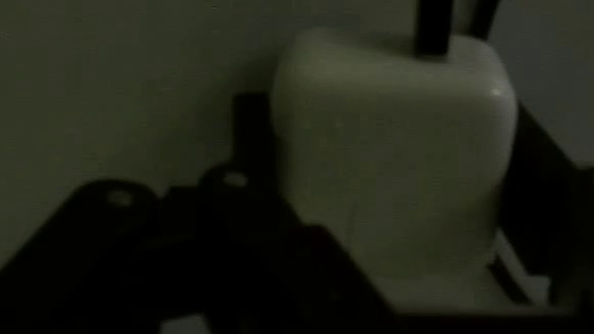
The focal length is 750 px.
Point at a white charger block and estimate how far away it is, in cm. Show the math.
Pixel: (393, 123)
Edges: (386, 279), (397, 37)
Size in pixels = √((397 − 386)² + (279 − 37)²) = 242 px
Physical size ≈ 4.7 cm
Distance = focal length × physical size / size in pixels = 750 × 4.7 / 242 = 14.6 cm
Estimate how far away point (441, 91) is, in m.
0.135
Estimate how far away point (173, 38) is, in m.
0.176
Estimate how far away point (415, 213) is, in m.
0.142
